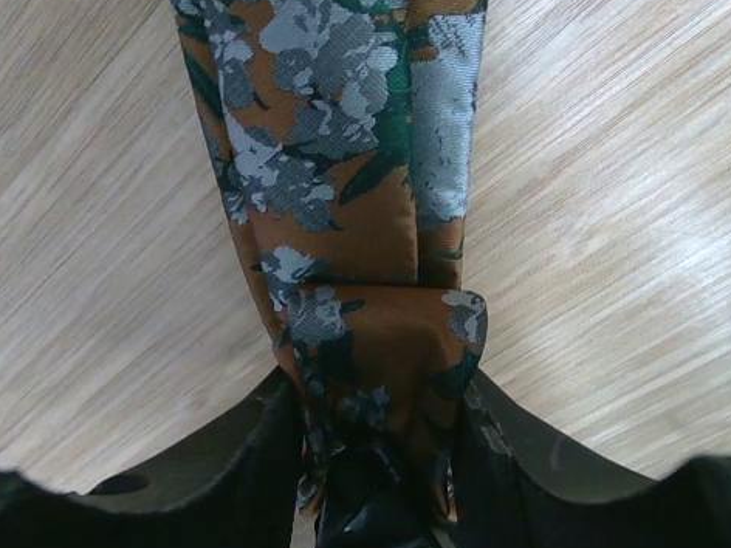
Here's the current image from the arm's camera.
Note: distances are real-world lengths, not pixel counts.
Checking: how far is the spot at 195,273 from the spot at 671,209?
~4.1 inches
Checking: how far is the spot at 621,239 from the spot at 722,251?
~1.0 inches
Checking: how far is the spot at 454,197 from the spot at 581,401?
~3.7 inches
The spot at 621,239 is how far from the camera?
~5.2 inches
What's the camera depth reading for the spot at 581,401?
~6.7 inches
If I'm looking through this camera, how far away is the spot at 195,273?
~5.4 inches
